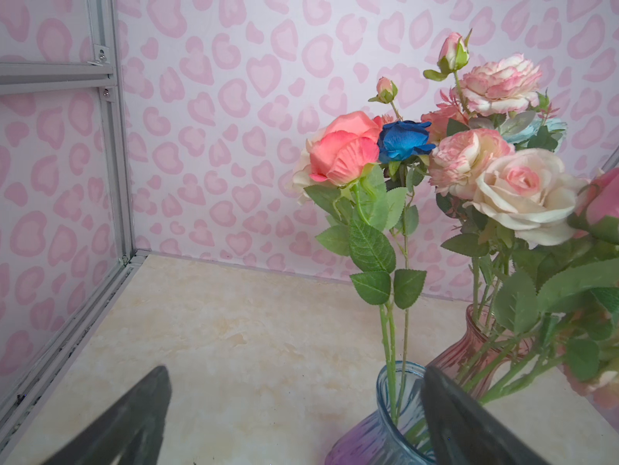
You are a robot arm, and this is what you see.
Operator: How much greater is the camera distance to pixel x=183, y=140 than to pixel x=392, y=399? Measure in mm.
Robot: 283 millimetres
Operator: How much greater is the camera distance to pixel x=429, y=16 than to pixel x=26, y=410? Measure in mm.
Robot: 172 millimetres
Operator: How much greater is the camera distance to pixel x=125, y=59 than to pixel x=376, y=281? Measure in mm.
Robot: 260 millimetres
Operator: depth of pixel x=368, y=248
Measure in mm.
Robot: 227 millimetres
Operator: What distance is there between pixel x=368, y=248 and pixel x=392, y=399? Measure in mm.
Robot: 184 millimetres
